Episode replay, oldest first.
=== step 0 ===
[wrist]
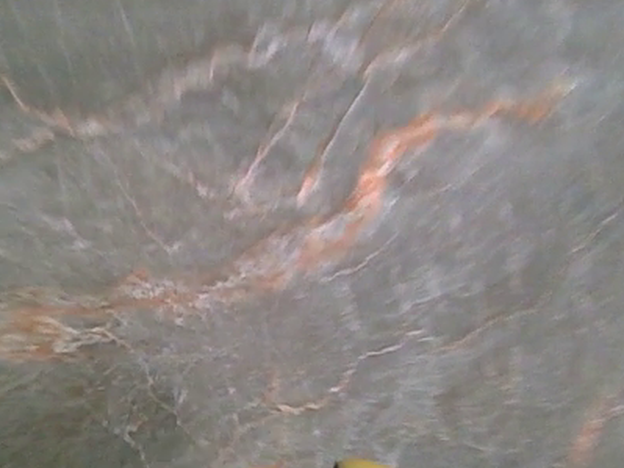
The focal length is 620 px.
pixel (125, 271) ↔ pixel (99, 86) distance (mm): 30
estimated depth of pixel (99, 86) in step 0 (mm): 99
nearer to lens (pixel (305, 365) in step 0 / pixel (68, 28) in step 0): pixel (68, 28) in step 0
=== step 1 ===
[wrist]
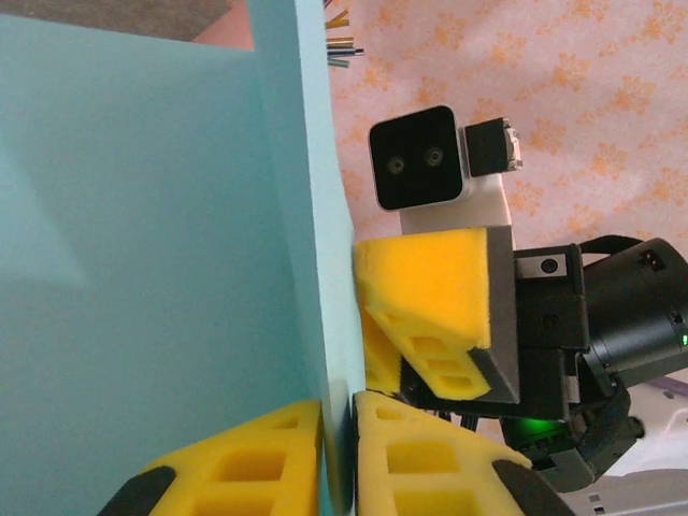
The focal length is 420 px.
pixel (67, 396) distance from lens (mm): 150
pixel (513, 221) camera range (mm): 653
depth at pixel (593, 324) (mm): 202
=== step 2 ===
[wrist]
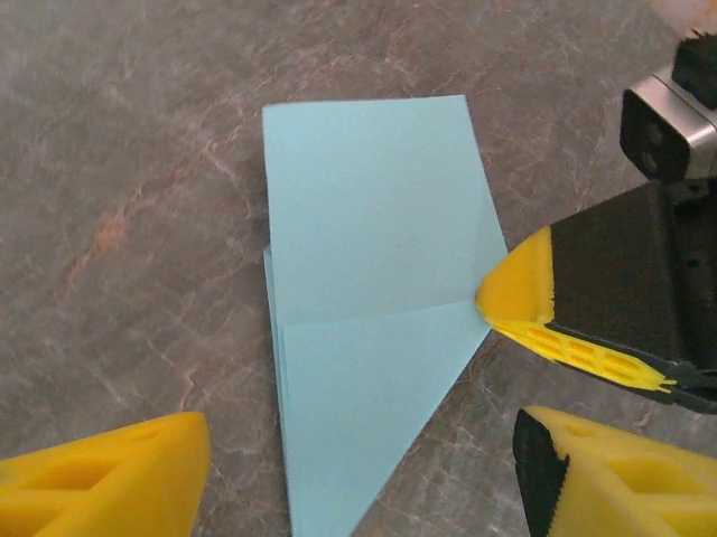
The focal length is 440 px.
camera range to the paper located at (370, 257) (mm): 189
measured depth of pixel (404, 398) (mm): 170
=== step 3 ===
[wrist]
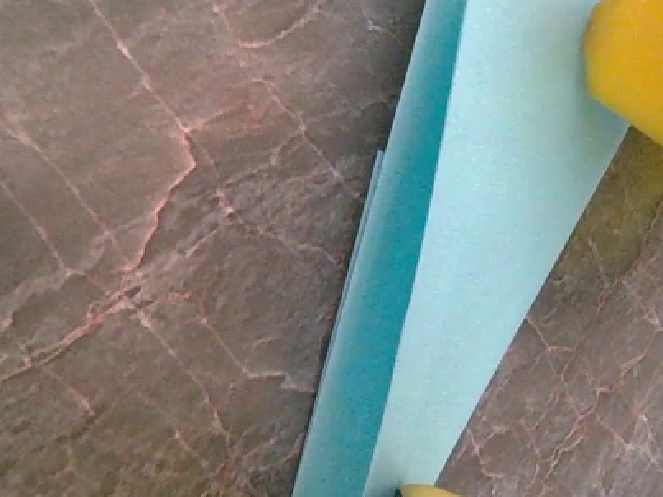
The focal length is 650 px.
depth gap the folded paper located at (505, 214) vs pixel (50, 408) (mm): 34
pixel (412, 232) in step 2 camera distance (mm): 198
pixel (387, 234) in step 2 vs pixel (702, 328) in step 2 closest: pixel (702, 328) in step 2
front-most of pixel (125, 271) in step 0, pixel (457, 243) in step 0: pixel (125, 271) in step 0
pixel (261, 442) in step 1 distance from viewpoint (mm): 71
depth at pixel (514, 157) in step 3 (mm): 109
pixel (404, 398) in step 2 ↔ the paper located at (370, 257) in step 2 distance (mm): 59
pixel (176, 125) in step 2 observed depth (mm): 224
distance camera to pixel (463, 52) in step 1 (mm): 635
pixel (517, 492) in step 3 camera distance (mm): 122
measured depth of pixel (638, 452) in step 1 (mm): 248
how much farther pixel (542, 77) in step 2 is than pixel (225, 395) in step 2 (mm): 165
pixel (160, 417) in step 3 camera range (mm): 83
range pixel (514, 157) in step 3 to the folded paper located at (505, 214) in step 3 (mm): 10
